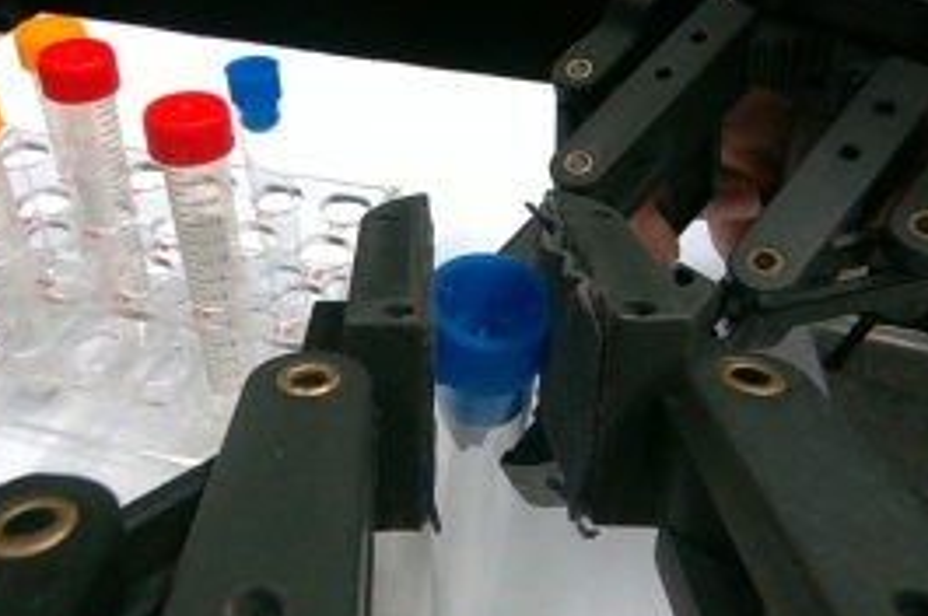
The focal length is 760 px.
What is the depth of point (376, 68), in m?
0.502
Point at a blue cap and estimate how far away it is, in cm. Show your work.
Pixel: (488, 285)
Edges: (492, 257), (492, 425)
Apparent size = 425 - 257 = 168 px
True size ≈ 2.0 cm
Distance = focal length × true size / apparent size = 760 × 2.0 / 168 = 9.0 cm
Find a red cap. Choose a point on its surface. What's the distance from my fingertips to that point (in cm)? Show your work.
Where the fingertips would meet: at (482, 279), depth ≈ 11.2 cm
Red cap: at (187, 117), depth ≈ 18.2 cm
Forward = object depth - fingertip depth = 18.2 - 11.2 = 7.0 cm
Right of the fingertips ≈ -6.4 cm
Down from the fingertips ≈ -3.5 cm
Total distance = √(forward² + right² + down²) = √(7.0² + (-6.4)² + (-3.5)²) = 10.1 cm
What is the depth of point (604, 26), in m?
0.151
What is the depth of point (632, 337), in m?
0.072
